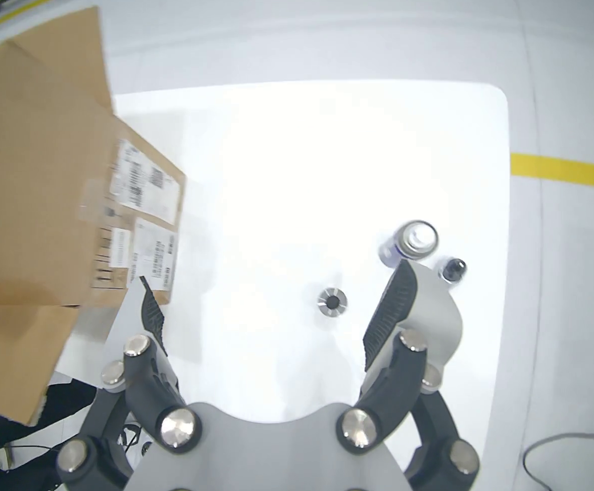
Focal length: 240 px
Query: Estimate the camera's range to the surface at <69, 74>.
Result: 266 mm.
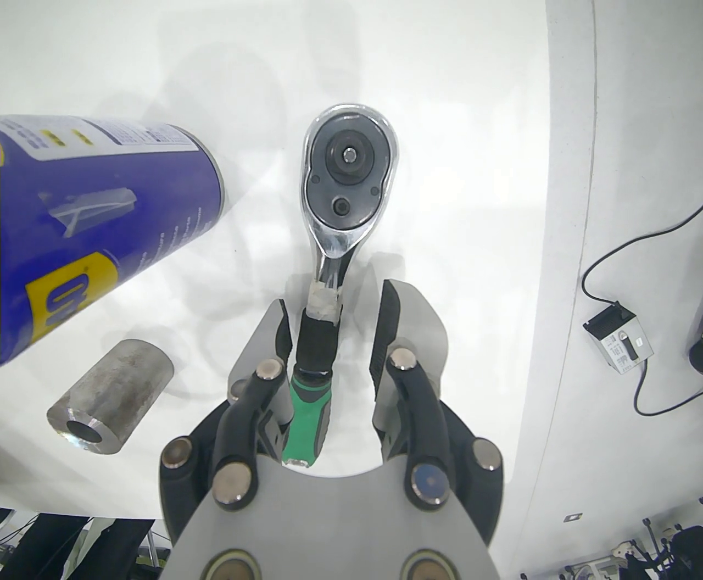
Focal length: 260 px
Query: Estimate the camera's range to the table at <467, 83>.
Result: 88 mm.
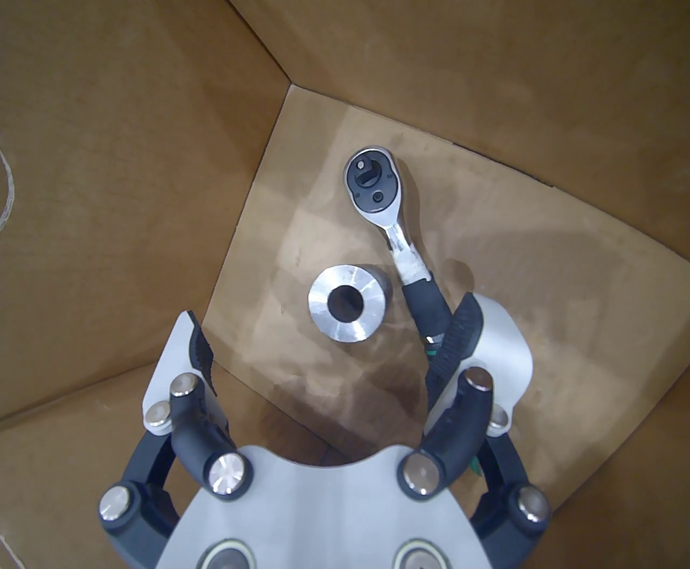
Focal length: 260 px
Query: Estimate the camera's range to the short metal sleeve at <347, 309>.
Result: 135 mm.
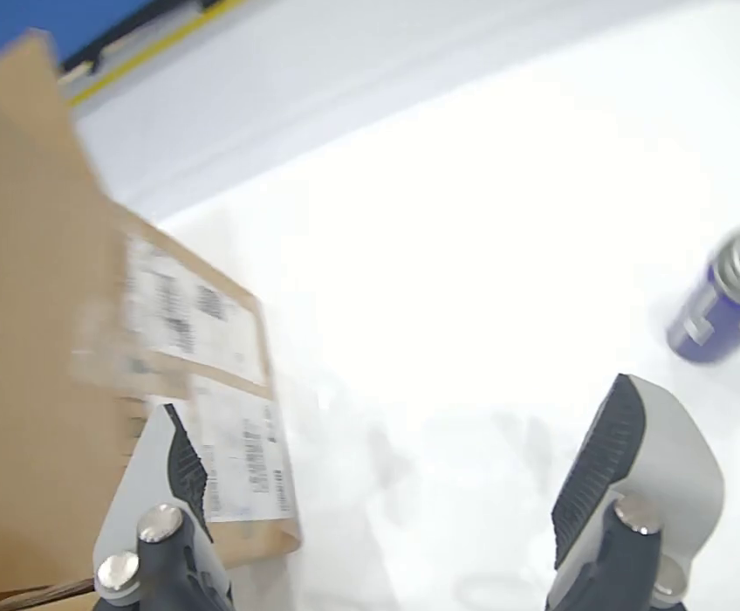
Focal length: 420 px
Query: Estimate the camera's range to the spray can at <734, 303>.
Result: 187 mm.
